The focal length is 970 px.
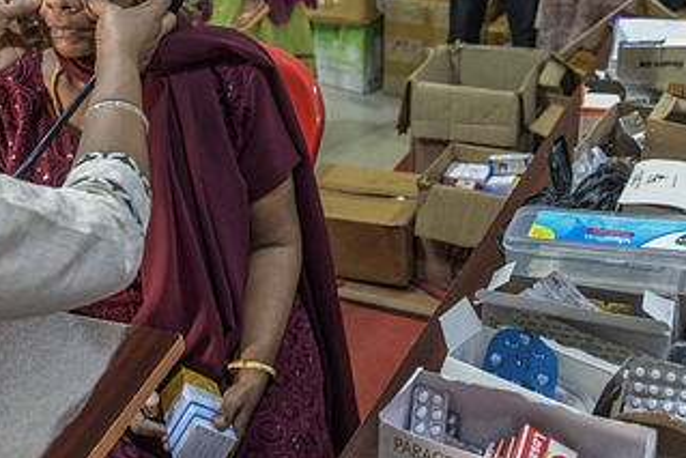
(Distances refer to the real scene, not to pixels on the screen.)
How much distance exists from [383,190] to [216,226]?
1.66 m

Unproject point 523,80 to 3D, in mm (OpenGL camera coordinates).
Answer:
(625, 513, -3299)

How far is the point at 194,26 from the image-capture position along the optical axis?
167 centimetres

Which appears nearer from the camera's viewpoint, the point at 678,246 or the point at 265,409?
the point at 678,246

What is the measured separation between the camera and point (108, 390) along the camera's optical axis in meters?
1.15

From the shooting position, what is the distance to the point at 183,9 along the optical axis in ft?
5.92

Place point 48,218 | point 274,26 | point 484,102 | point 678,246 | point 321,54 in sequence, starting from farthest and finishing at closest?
point 321,54, point 274,26, point 484,102, point 678,246, point 48,218

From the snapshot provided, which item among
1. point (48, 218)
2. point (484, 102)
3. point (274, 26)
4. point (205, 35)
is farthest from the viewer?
point (274, 26)

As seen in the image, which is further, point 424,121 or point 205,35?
point 424,121

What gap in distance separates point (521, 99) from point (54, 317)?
204cm

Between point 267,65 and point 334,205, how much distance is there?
1.52m

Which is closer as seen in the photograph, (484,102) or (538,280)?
(538,280)

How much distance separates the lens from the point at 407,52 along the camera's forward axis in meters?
5.13

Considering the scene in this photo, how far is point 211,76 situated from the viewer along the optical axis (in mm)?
1644

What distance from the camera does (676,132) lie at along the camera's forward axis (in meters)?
1.72

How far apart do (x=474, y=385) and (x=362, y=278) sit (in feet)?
6.90

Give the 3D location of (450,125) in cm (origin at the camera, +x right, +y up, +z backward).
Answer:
(35, 34, -312)

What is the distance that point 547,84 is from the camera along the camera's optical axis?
3.11 meters

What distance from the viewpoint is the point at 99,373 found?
1187 mm

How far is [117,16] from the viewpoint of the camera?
131cm

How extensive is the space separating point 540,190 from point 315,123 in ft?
1.74

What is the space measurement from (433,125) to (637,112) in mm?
1270

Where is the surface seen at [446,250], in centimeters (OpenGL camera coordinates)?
(33, -7, -305)
